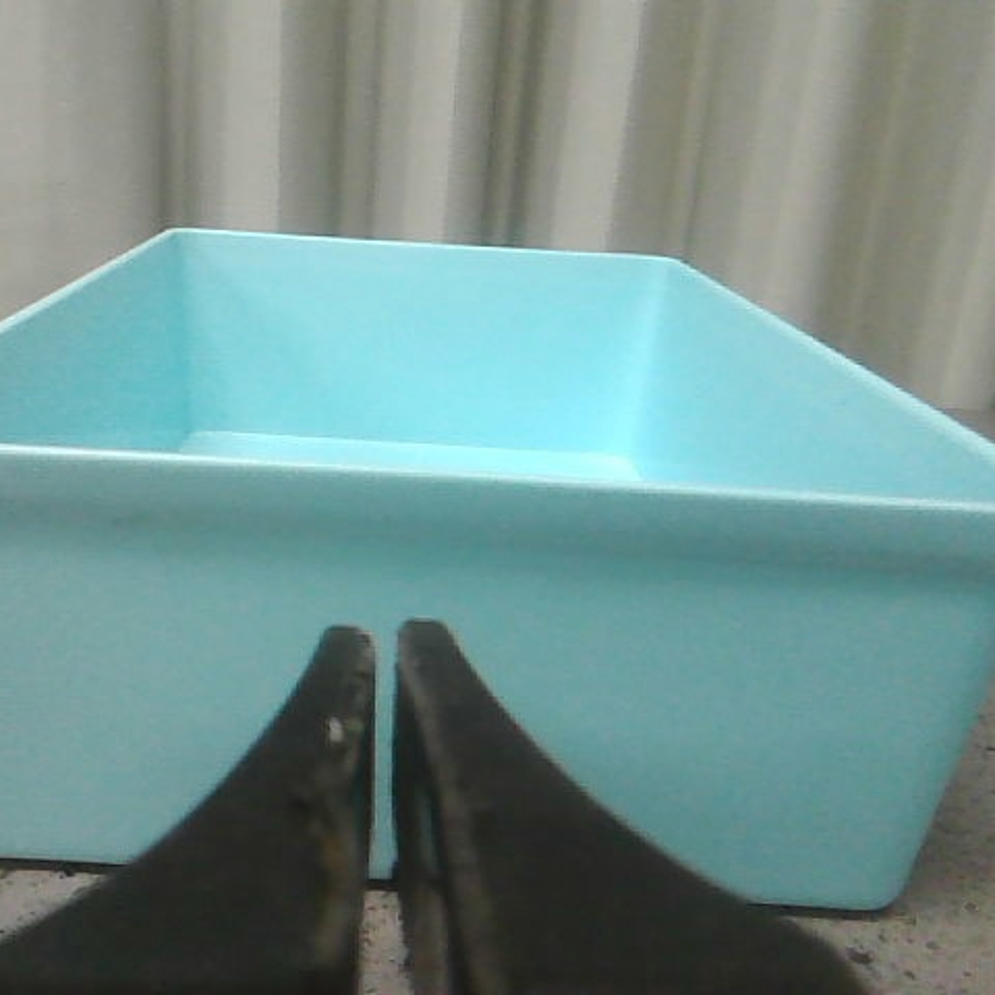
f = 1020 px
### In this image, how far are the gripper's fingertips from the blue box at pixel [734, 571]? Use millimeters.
102

